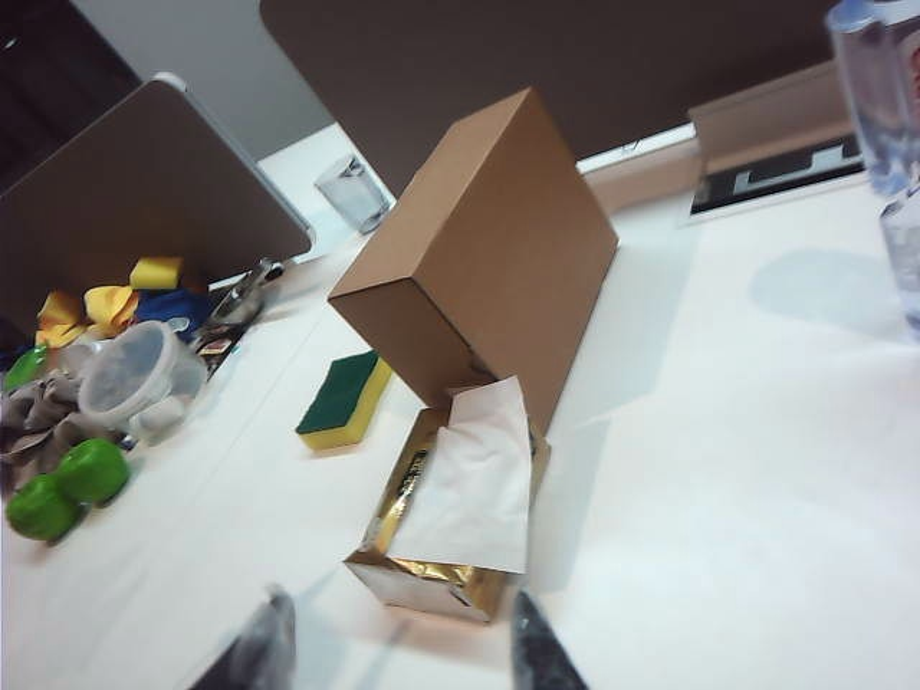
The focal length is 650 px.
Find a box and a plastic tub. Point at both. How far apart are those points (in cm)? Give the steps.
Box: pixel (475, 286), depth ≈ 45.7 cm
Plastic tub: pixel (135, 403), depth ≈ 87.9 cm
Gap across the image ≈ 46.5 cm
Depth gap = 87.9 − 45.7 = 42.2 cm
Straight-line distance = √(gap across the image² + depth gap²) = √(46.5² + 42.2²) = 62.8 cm
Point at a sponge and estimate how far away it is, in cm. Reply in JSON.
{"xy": [337, 420], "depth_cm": 63.4}
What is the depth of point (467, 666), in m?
0.401
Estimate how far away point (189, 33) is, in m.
2.309
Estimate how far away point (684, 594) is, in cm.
35.9
